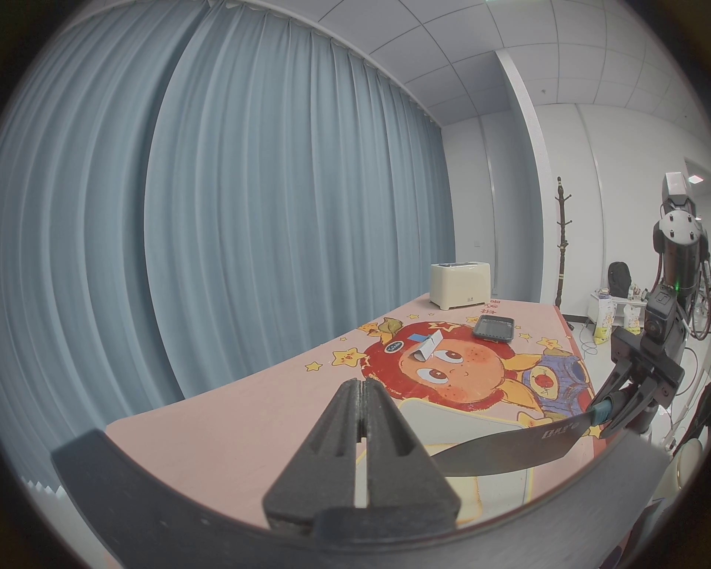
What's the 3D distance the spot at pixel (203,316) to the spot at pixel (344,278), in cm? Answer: 78.8 centimeters.
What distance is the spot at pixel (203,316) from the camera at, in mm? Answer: 651 millimeters.
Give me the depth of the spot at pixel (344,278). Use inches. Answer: 47.2 inches.
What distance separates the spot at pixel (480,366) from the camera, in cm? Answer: 32.7 centimeters.
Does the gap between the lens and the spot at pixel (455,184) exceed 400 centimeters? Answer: No.
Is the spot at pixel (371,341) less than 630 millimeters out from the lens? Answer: Yes.
